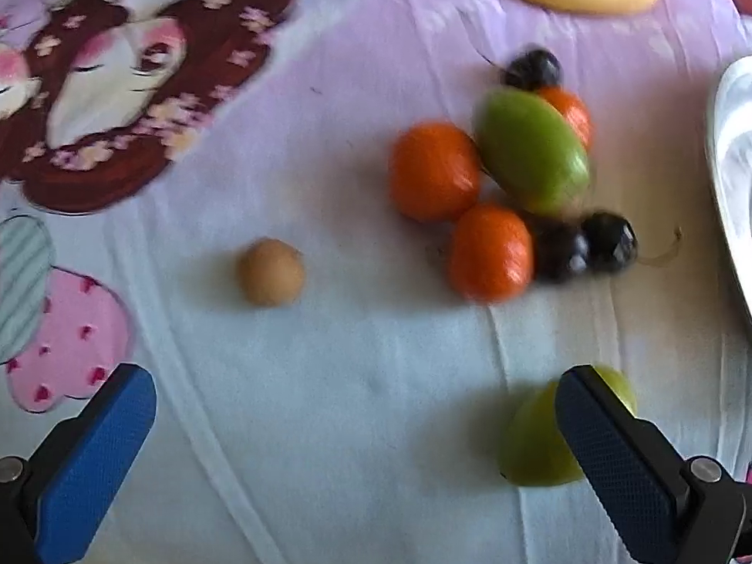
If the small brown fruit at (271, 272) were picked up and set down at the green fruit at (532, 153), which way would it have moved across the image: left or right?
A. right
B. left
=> A.
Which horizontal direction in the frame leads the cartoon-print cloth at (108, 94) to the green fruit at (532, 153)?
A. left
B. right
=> B.
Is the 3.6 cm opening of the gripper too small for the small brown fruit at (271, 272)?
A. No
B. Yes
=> A.
